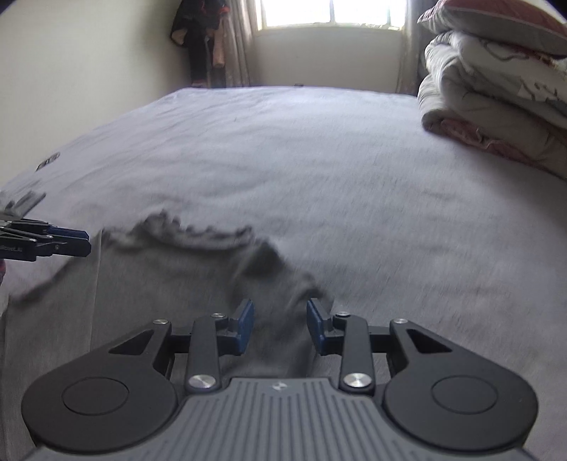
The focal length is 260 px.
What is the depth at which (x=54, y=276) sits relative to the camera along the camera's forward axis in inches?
8.89

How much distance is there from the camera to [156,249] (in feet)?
0.833

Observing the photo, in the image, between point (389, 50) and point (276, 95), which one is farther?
point (389, 50)

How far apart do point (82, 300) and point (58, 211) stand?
0.975 ft

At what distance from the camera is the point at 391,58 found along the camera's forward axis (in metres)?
1.667

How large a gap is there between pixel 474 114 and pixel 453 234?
447 millimetres

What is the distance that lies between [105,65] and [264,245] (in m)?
2.172

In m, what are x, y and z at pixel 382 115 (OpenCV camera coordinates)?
(0.307, -0.372, 0.678)

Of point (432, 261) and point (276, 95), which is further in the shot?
point (276, 95)

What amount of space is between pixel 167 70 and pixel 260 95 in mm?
1575

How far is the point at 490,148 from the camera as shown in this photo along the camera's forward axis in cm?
45.4

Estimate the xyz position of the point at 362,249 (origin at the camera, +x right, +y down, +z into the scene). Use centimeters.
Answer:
(7.8, 0.8, 24.1)

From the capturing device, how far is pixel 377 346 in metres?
0.090

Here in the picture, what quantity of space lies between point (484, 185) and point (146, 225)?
49.9cm

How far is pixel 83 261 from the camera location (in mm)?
246

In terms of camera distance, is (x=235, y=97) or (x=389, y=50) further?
(x=389, y=50)

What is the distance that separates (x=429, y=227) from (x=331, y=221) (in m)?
0.112

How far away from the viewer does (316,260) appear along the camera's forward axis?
0.770ft

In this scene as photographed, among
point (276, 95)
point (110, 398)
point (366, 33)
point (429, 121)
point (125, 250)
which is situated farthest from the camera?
point (366, 33)

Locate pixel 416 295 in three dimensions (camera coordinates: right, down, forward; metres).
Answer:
(0.112, 0.045, 0.193)

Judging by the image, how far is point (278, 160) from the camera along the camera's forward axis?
42.6 cm

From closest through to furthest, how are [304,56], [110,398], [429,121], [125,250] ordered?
[110,398] → [125,250] → [429,121] → [304,56]

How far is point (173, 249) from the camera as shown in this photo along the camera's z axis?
0.251 m
